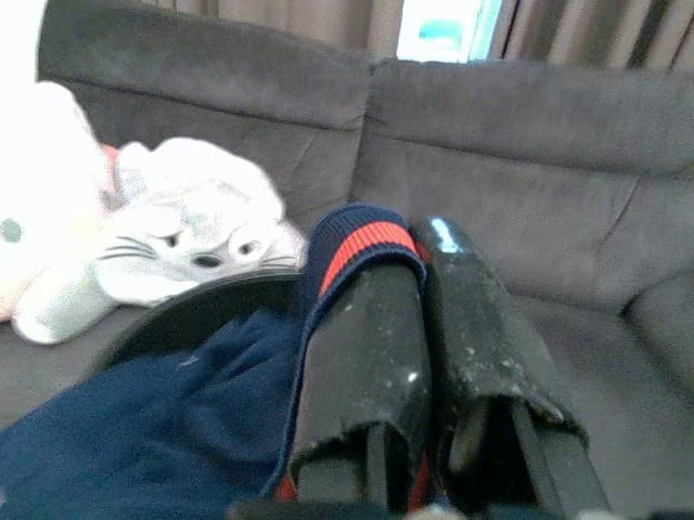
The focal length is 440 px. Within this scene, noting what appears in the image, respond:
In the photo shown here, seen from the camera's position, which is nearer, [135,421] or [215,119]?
[135,421]

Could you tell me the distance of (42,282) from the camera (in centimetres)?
66.5

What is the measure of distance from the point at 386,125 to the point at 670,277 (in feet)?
2.251

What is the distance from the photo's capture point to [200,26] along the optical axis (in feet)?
3.235

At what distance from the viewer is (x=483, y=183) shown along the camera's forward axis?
0.947m

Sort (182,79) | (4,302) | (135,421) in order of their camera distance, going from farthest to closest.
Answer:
(182,79) > (4,302) > (135,421)

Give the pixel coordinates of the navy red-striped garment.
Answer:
[141,433]

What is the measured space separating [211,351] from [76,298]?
54.2cm

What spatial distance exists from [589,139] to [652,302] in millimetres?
365

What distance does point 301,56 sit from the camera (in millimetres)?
976

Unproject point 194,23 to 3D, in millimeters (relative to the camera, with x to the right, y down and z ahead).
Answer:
(-346, -527, 990)

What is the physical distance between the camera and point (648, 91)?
89.8 centimetres

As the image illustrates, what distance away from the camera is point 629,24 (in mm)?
942

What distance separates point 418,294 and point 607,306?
104.1 cm

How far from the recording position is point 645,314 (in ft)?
2.940

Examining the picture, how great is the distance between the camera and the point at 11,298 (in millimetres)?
650

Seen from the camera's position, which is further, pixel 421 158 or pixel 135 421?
pixel 421 158

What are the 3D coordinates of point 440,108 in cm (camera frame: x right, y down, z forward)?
(20.6, -32.1, 95.8)
